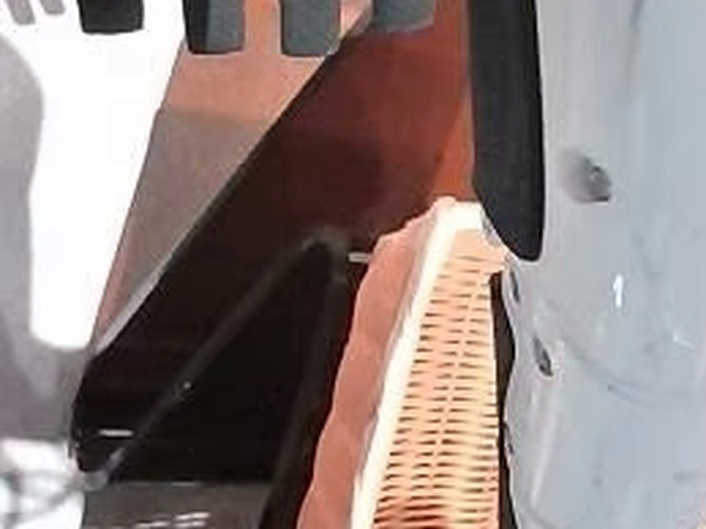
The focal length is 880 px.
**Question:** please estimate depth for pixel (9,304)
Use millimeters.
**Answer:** 594 mm

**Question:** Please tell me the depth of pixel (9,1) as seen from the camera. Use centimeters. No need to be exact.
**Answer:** 55 cm

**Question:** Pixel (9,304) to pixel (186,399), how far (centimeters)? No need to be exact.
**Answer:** 17 cm

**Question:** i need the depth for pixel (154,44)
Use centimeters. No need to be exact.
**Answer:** 61 cm

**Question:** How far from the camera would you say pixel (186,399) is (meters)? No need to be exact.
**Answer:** 0.50 m

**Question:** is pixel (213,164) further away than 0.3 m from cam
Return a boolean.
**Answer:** true

